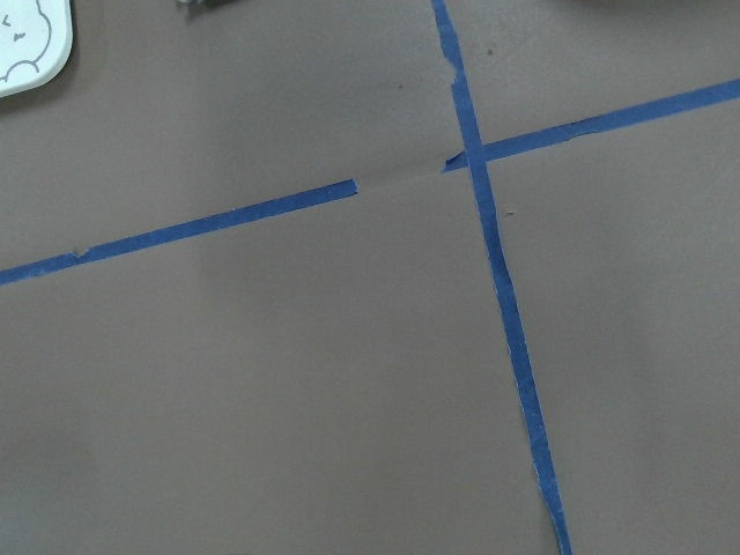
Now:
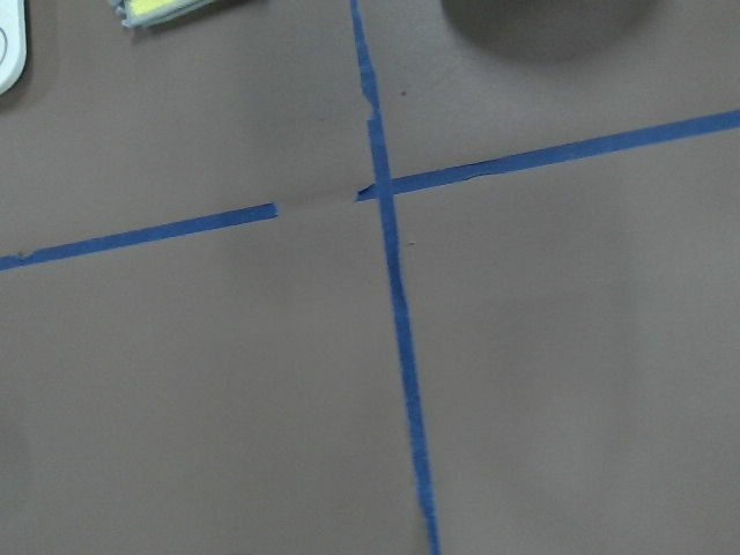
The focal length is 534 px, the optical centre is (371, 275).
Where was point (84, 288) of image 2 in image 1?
[147, 285]
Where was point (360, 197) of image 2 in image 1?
[448, 166]
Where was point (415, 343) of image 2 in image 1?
[522, 322]
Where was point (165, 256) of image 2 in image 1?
[235, 244]
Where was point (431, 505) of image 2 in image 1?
[553, 500]
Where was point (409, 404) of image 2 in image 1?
[520, 389]
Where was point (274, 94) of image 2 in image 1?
[347, 63]
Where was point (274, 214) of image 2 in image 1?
[354, 191]
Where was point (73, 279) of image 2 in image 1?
[133, 276]
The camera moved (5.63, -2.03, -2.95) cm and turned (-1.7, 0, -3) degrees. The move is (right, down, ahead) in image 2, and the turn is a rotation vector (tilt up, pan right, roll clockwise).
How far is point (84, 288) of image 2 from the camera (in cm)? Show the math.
In image 1: (147, 285)
Lens distortion: small
Corrected for the turn = (147, 285) rotated by (1.7, 0, 3) degrees = (147, 257)
Parallax in x = 147 - 84 = 63 px
Pixels from centre = 147 - 371 = -224 px
Depth = (focal length × move right - pixels from centre × move ahead) / parallax = (534 × 5.63 - (-224) × (-2.95)) / 63 = (3006.42 - 660.8) / 63 = 2345.62 / 63 = 37.2 cm
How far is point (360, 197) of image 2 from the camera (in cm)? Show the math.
In image 1: (448, 166)
Lens distortion: small
Corrected for the turn = (448, 166) rotated by (1.7, 0, 3) degrees = (455, 154)
Parallax in x = 455 - 360 = 95 px
Pixels from centre = 455 - 371 = 84 px
Depth = (focal length × move right - pixels from centre × move ahead) / parallax = (534 × 5.63 - 84 × (-2.95)) / 95 = (3006.42 - (-247.8)) / 95 = 3254.22 / 95 = 34.3 cm
